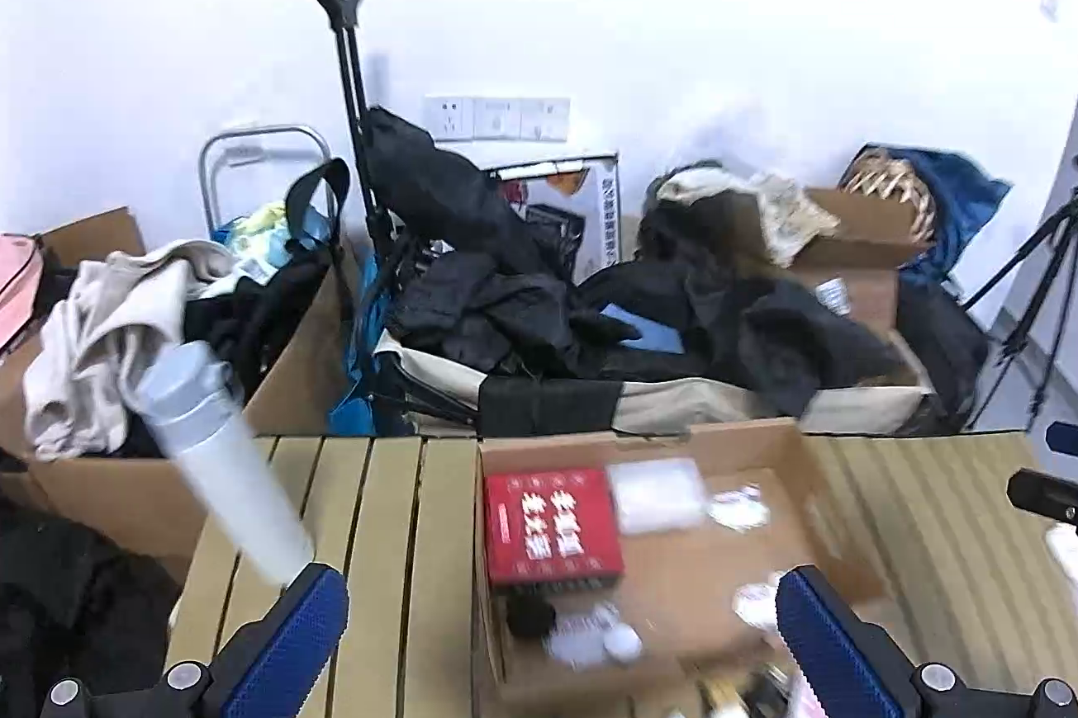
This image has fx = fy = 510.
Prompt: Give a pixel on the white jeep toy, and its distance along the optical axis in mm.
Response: no white jeep toy visible

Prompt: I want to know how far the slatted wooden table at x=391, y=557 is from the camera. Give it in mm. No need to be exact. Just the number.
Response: 411

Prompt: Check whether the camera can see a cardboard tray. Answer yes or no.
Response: yes

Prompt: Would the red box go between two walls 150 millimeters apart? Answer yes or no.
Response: yes

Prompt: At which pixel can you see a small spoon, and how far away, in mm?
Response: not in the image

